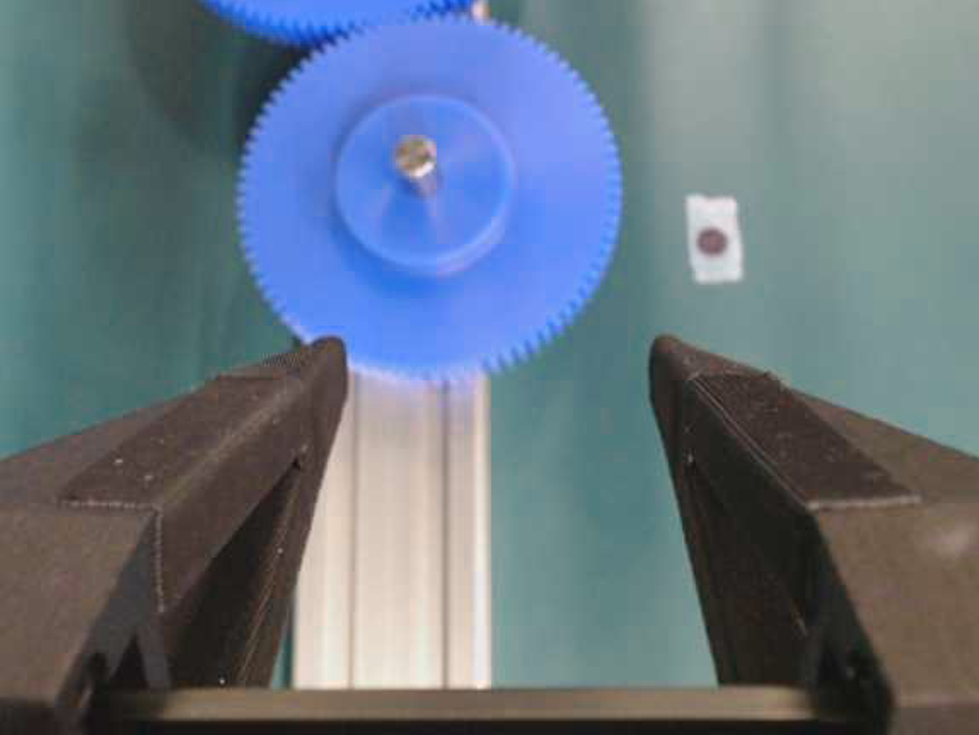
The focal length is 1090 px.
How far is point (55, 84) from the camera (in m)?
0.411
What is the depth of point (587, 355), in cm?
37.4
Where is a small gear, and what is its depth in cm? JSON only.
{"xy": [430, 181], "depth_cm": 31.9}
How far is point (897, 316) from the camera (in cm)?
37.4
